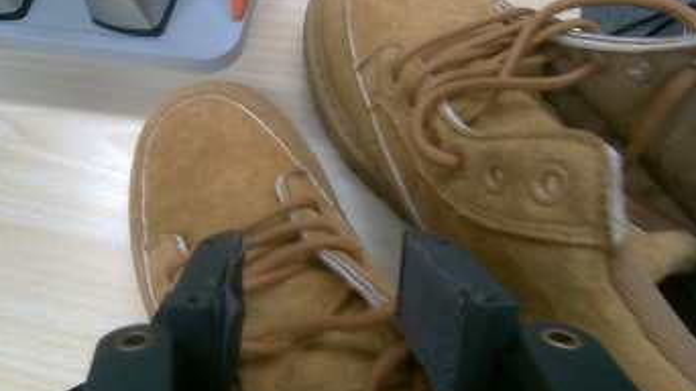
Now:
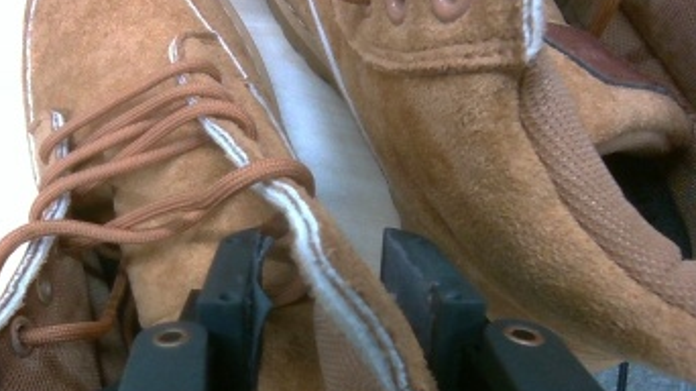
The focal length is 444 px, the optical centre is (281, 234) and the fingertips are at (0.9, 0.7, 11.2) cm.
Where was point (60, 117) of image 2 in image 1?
[180, 239]
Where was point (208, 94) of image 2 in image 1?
[317, 227]
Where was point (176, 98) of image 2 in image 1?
[290, 231]
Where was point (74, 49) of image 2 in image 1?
[189, 182]
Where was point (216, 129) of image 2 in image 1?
[335, 259]
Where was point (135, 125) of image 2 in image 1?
[254, 250]
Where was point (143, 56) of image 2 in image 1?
[251, 189]
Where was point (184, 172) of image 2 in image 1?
[296, 290]
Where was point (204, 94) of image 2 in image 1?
[314, 227]
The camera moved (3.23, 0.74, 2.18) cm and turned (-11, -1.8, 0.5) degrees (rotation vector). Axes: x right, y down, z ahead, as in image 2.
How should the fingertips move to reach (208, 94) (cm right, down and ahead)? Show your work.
Same point in image 1: (317, 227)
Lens distortion: small
Without the rotation = (317, 227) rotated by (11, 1.8, -0.5) degrees = (332, 140)
Shift in x = 332 - 208 = 124 px
Pixels from centre = 332 - 281 = 51 px
Depth = (focal length × move right - pixels from centre × move ahead) / shift = (444 × 3.23 - 51 × 2.18) / 124 = (1434.12 - 111.18) / 124 = 1322.94 / 124 = 10.7 cm
Right of the camera = (x - centre x) × depth / focal length = (208 - 281) × 10.7 / 444 = -1.8 cm
Down from the camera = (y - centre y) × depth / focal length = (94 - 234) × 10.7 / 444 = -3.4 cm
Offset = (right, down, depth) - fingertips = (-1.8, -3.4, 10.7) - (0.9, 0.7, 11.2) = (-2.7, -4.1, -0.5) cm
Would the fingertips close on that exact spot? no
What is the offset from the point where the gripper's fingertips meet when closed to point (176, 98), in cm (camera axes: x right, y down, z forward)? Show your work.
Same point in image 1: (290, 231)
Lens distortion: small
Without the rotation = (290, 231) rotated by (11, 1.8, -0.5) degrees = (304, 144)
Shift in x = 304 - 176 = 128 px
Pixels from centre = 304 - 281 = 23 px
Depth = (focal length × move right - pixels from centre × move ahead) / shift = (444 × 3.23 - 23 × 2.18) / 128 = (1434.12 - 50.14) / 128 = 1383.98 / 128 = 10.8 cm
Right of the camera = (x - centre x) × depth / focal length = (176 - 281) × 10.8 / 444 = -2.6 cm
Down from the camera = (y - centre y) × depth / focal length = (98 - 234) × 10.8 / 444 = -3.3 cm
Offset = (right, down, depth) - fingertips = (-2.6, -3.3, 10.8) - (0.9, 0.7, 11.2) = (-3.5, -4.0, -0.4) cm
Would the fingertips close on that exact spot? no
